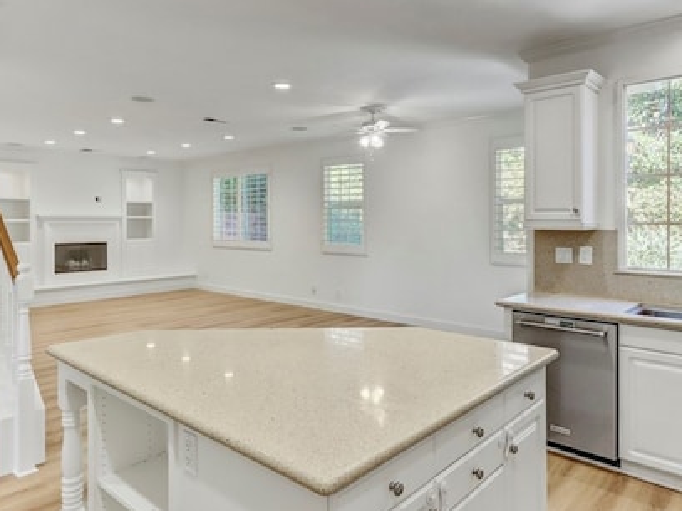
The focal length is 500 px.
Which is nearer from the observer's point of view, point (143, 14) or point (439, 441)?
point (439, 441)

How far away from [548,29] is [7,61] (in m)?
3.81

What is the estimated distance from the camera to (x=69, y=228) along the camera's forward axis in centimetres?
822

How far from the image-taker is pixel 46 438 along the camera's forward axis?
10.4 ft

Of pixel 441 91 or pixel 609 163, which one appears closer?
pixel 609 163

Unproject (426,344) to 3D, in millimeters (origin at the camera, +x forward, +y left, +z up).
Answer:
(2096, -355, -366)

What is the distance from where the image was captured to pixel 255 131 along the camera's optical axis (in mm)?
6559

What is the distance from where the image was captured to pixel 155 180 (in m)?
9.41

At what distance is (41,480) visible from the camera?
2.73 m

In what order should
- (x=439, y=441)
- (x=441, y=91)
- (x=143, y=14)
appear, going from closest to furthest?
(x=439, y=441) → (x=143, y=14) → (x=441, y=91)

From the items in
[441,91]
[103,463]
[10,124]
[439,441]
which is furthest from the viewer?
[10,124]

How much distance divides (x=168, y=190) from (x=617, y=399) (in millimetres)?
8628

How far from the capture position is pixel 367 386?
1.58 metres

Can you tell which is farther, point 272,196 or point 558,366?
point 272,196

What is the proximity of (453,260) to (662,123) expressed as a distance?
3.10 meters

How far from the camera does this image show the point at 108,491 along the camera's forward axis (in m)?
1.83

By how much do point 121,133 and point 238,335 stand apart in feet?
17.7

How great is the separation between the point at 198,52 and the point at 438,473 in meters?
3.19

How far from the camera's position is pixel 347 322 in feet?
21.7

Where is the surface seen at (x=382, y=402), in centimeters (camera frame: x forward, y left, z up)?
(144, -12, -42)

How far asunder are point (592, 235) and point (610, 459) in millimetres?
1372

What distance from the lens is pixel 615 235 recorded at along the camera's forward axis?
3263 mm

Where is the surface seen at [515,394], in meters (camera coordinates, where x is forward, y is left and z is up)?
(1.75, -0.60, -0.48)
